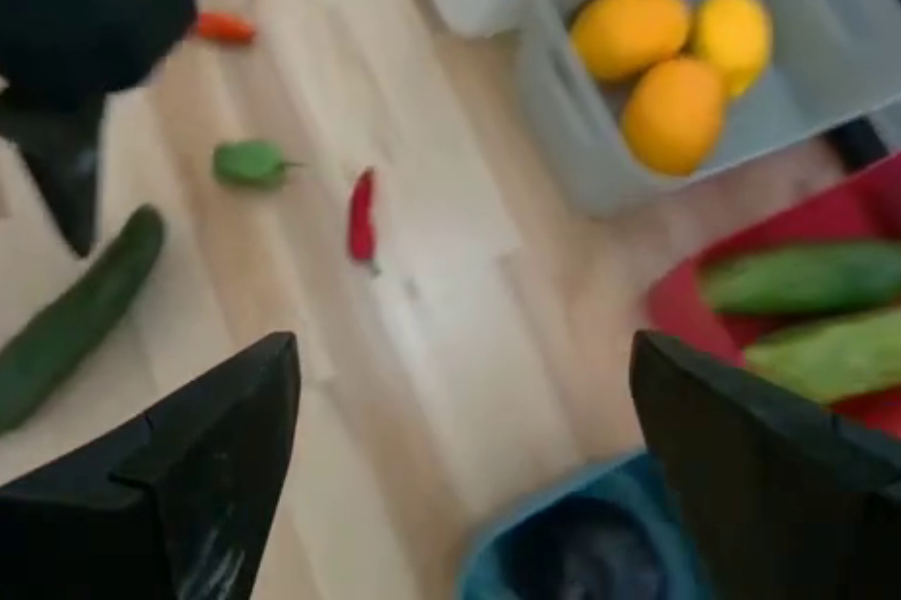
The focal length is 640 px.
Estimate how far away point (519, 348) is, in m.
0.35
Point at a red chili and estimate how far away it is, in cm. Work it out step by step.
Location: (364, 241)
Opposite edges: (362, 173), (362, 261)
Size in the image = 261 - 173 = 88 px
Physical size: about 5.2 cm
Distance from the camera = focal length * physical size / size in the image = 640 * 5.2 / 88 = 37.8 cm
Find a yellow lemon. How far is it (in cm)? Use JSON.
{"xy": [630, 26], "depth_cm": 36.2}
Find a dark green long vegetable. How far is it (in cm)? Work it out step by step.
Location: (39, 358)
Opposite edges: (50, 305), (94, 349)
Size in the image = sqrt((94 - 50)^2 + (349 - 305)^2) = 62 px
Physical size: about 3.0 cm
Distance from the camera = focal length * physical size / size in the image = 640 * 3.0 / 62 = 31.0 cm
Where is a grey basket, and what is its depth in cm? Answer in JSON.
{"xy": [847, 68], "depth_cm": 38.1}
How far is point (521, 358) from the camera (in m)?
0.35
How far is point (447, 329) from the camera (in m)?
0.35
